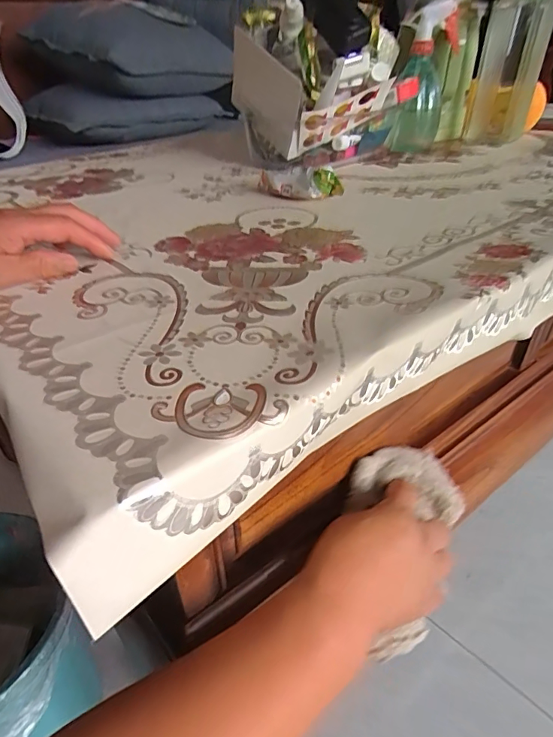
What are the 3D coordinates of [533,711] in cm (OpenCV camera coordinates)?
(31.2, 42.0, 54.6)

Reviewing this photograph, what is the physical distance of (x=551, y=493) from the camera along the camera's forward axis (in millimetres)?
820

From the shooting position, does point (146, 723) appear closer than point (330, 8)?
Yes

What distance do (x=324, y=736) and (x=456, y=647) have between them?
21.2cm

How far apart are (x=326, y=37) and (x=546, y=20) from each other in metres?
0.369

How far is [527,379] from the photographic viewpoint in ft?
1.760

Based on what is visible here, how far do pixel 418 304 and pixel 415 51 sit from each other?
1.889 feet

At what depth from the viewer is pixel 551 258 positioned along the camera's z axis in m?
0.373

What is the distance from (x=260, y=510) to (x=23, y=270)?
25.9cm

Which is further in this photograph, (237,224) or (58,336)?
(237,224)

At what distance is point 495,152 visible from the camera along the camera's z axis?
0.732m

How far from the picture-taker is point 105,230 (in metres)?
0.402

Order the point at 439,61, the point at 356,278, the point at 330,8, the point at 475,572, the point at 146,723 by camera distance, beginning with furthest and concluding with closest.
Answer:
the point at 439,61 → the point at 475,572 → the point at 330,8 → the point at 356,278 → the point at 146,723

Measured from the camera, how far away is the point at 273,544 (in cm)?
33.1

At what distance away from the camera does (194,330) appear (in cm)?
29.4

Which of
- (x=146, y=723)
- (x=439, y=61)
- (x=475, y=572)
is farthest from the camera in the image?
(x=439, y=61)

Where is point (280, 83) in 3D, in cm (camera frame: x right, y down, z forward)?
(0.2, -34.5, 60.4)

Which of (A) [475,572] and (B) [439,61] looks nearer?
(A) [475,572]

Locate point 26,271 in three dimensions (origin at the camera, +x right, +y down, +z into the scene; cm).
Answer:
(-19.6, -7.4, 35.5)

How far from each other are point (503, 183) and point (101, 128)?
1255 mm

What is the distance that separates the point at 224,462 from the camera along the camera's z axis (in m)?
0.205

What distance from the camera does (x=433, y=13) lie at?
682 millimetres

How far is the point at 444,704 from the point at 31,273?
0.669m
